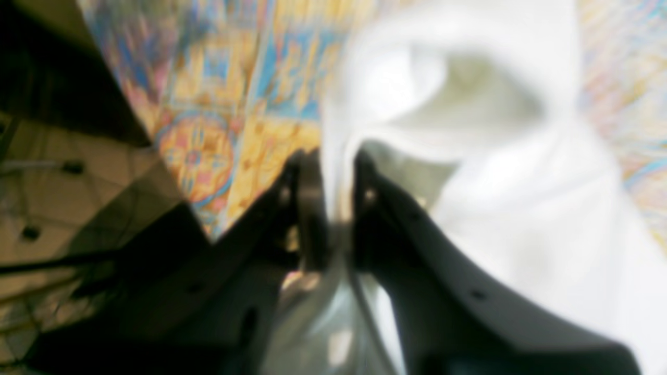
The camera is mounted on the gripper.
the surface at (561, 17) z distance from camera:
0.186m
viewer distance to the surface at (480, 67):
0.180m
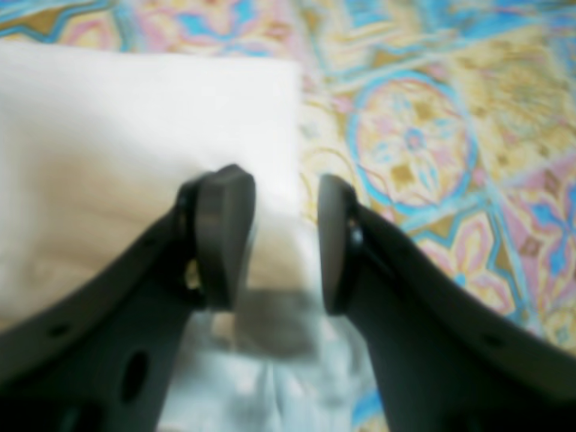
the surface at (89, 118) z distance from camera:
0.165m
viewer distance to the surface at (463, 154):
0.215m
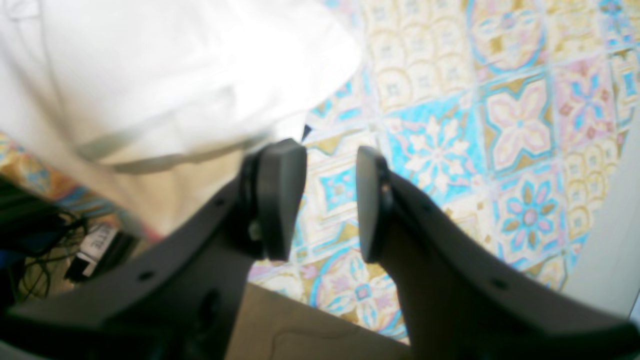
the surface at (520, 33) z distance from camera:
0.237m
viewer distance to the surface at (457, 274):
0.058m
